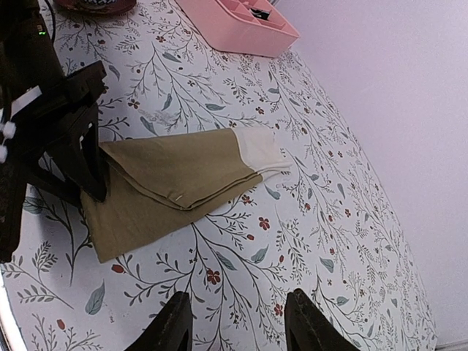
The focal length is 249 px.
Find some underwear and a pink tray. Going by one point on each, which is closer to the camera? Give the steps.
Underwear: pixel (168, 179), depth ≈ 24.0 cm
Pink tray: pixel (238, 29), depth ≈ 38.4 cm
Depths: 24.0 < 38.4
Closer to the camera: underwear
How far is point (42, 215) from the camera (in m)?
0.165
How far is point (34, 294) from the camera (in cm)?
13.3
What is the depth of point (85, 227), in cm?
18.4
